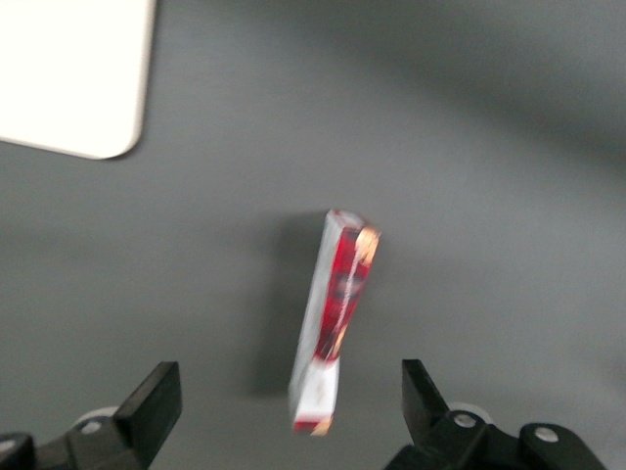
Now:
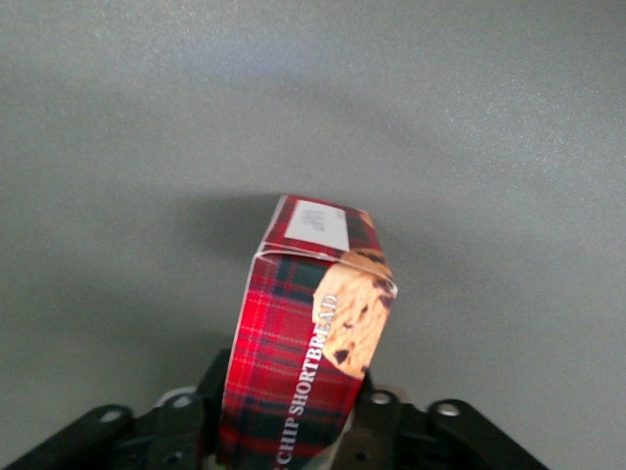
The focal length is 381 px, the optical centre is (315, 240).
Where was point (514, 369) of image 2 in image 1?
[427, 267]
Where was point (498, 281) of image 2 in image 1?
[415, 229]
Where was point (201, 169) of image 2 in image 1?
[301, 194]
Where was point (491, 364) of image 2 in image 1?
[417, 266]
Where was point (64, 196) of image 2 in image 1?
[251, 208]
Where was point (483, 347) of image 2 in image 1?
[413, 258]
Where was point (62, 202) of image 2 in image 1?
[250, 210]
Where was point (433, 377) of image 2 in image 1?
[394, 273]
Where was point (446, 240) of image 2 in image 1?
[393, 214]
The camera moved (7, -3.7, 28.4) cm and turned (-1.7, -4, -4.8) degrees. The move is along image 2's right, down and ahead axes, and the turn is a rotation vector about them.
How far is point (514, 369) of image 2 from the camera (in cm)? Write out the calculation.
Same point in image 1: (427, 267)
Lens distortion: small
With the camera's turn undone = (427, 267) rotated by (1.7, 4, 4.8) degrees = (454, 267)
Shift in y = 267 - 369 = -102 px
Pixels from centre = 267 - 240 = 27 px
Depth = (focal length × move down - pixels from centre × move ahead) / shift = (381 × (-3.7) - 27 × 28.4) / (-102) = (-1409.7 - 766.8) / (-102) = -2176.5 / (-102) = 21.3 cm
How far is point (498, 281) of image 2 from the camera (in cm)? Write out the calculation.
Same point in image 1: (415, 229)
Lens distortion: small
With the camera's turn undone = (415, 229) rotated by (1.7, 4, 4.8) degrees = (445, 227)
Shift in y = 227 - 281 = -54 px
Pixels from centre = 227 - 240 = -13 px
Depth = (focal length × move down - pixels from centre × move ahead) / shift = (381 × (-3.7) - (-13) × 28.4) / (-54) = (-1409.7 - (-369.2)) / (-54) = -1040.5 / (-54) = 19.3 cm
